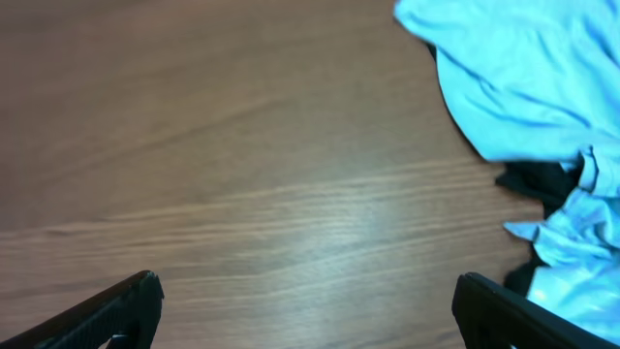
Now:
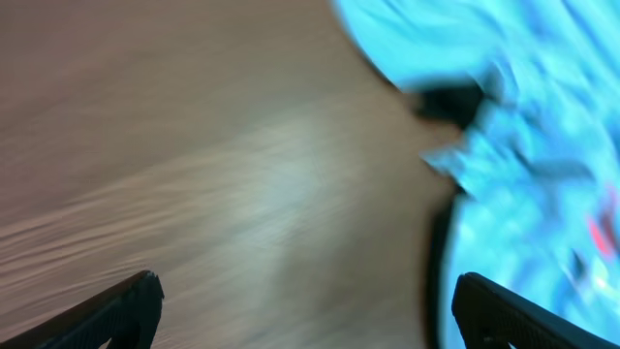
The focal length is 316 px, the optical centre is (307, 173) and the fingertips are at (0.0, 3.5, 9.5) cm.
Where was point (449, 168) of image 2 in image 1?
[527, 236]
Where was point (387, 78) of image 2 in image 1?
[480, 154]
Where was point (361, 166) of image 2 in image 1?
[437, 226]
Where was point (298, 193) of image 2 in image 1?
[366, 239]
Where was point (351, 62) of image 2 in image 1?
[450, 139]
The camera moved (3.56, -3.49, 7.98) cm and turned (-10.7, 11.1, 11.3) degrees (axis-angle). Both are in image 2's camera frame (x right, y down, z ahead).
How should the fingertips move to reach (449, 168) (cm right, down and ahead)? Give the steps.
Match in image 1: (527, 236)
Lens distortion: small
Without the rotation = (527, 236) rotated by (10.7, -11.1, -11.3) degrees = (447, 139)
Parallax in y = 139 − 168 = -29 px
Pixels from centre = 139 − 173 = -34 px
Depth = (focal length × move down − pixels from centre × move ahead) ÷ parallax = (316 × (-3.49) − (-34) × 7.98) ÷ (-29) = (-1102.84 − (-271.32)) ÷ (-29) = -831.52 ÷ (-29) = 28.7 cm
Right of the camera ≈ 13.0 cm
Down from the camera ≈ -0.4 cm
From the fingertips = (right, down, depth) − fingertips = (13.0, -0.4, 28.7) − (0.0, 3.5, 9.5) = (13.0, -3.9, 19.2) cm
Between the fingers? no
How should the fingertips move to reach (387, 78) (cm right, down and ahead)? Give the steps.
Match in image 1: (480, 154)
Lens distortion: small, but the shift is too small to rely on once the turn is undone
Depth ≈ 29.2 cm
Right of the camera = (x − centre x) × depth ÷ focal length = (387 − 307) × 29.2 ÷ 316 = 7.4 cm
Down from the camera = (y − centre y) × depth ÷ focal length = (78 − 173) × 29.2 ÷ 316 = -8.8 cm
From the fingertips = (right, down, depth) − fingertips = (7.4, -8.8, 29.2) − (0.0, 3.5, 9.5) = (7.4, -12.3, 19.7) cm
Between the fingers? no
